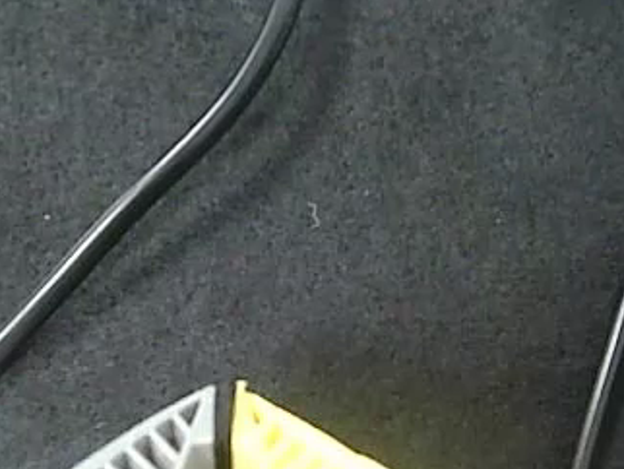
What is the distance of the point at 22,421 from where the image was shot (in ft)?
0.48

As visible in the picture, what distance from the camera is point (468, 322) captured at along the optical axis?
146 millimetres

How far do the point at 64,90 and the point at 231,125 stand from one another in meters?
0.03

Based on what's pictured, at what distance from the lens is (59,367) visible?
0.15 m

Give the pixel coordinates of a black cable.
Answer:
(97, 237)

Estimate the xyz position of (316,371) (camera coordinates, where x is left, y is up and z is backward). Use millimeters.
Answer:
(-1, -23, -146)

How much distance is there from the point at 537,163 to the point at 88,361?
8.4cm

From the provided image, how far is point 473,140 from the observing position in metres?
0.15

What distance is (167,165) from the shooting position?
155mm

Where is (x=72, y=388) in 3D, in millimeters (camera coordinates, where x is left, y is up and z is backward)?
(41, -26, -148)

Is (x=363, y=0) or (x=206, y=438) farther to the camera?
(x=363, y=0)

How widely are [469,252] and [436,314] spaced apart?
0.47 inches

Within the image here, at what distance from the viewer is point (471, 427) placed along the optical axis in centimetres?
14.3

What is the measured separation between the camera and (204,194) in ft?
0.51

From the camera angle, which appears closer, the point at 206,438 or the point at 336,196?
the point at 206,438

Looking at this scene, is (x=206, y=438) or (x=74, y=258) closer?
(x=206, y=438)

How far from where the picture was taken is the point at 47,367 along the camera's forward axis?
149 mm
